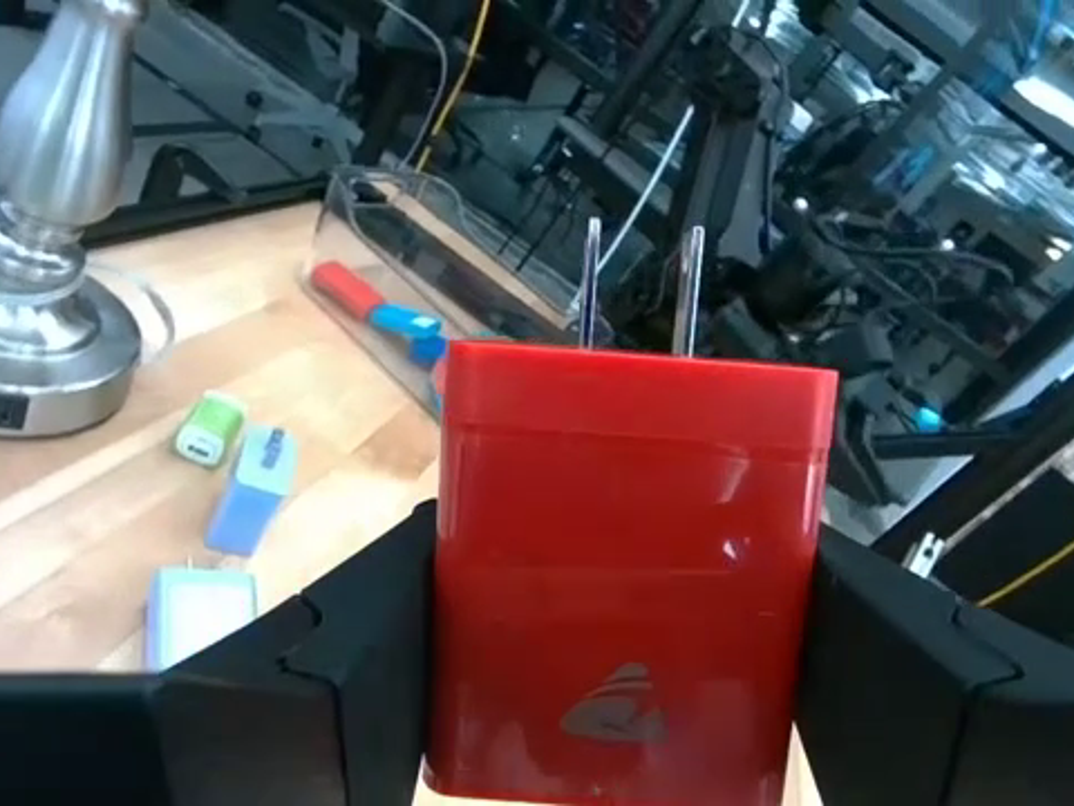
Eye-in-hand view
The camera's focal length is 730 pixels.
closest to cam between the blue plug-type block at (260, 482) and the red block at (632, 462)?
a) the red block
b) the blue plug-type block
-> a) the red block
